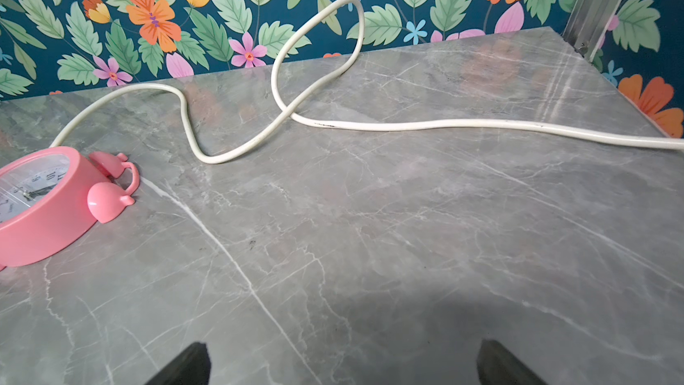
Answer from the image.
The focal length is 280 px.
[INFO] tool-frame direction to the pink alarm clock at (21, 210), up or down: down
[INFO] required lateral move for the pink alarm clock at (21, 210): left
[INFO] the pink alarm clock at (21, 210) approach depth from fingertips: 5.7 in
